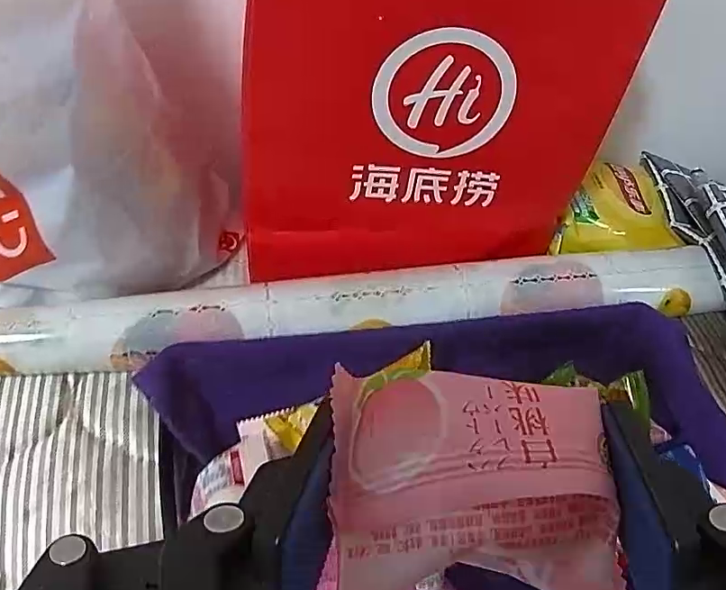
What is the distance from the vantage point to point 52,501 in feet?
0.861

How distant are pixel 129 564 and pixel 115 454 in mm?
245

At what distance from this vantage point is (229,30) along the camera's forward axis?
0.341m

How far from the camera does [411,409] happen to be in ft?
0.342

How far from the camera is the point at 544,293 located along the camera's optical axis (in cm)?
35.6

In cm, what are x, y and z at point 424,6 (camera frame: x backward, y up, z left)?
(-25.4, 14.6, -2.6)

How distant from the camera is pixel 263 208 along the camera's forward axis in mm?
340

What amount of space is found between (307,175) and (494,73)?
0.124 meters

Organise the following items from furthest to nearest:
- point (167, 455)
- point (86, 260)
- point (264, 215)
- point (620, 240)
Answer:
1. point (620, 240)
2. point (264, 215)
3. point (86, 260)
4. point (167, 455)

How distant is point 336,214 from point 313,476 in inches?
10.74

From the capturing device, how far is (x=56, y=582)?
0.064 m

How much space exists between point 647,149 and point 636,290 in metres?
0.201

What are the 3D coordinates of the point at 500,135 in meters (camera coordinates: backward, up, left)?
(-0.318, 0.097, -0.081)

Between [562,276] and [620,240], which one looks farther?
[620,240]

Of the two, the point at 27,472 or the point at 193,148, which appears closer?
the point at 27,472

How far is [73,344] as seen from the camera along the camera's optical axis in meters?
0.294

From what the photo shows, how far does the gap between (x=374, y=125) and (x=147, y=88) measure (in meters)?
0.139

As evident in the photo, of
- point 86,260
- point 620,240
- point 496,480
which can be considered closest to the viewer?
point 496,480

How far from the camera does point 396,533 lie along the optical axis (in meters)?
0.091

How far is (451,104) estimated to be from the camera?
0.985 feet

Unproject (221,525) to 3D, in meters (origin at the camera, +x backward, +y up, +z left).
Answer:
(-0.078, -0.035, 0.023)

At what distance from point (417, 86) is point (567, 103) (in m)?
0.094

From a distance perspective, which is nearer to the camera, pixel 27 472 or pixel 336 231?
pixel 27 472
